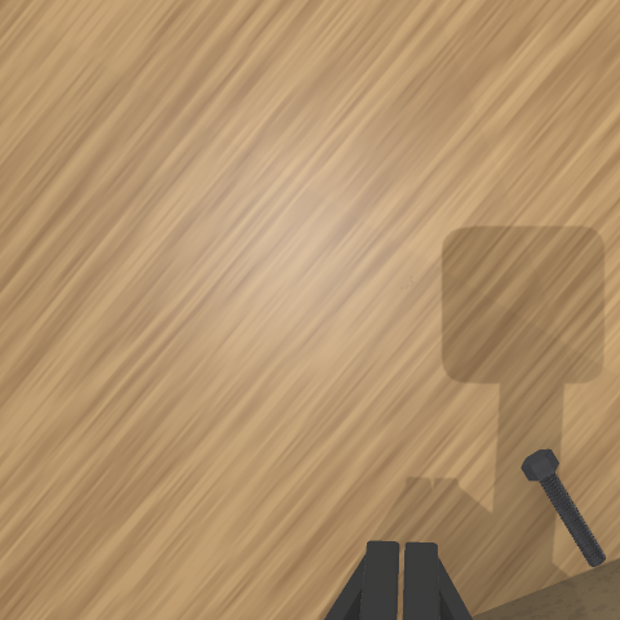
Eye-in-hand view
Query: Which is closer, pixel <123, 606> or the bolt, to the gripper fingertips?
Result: bolt
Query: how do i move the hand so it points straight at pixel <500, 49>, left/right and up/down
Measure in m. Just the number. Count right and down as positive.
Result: (0.023, -0.083)
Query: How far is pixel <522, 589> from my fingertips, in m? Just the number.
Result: 0.071
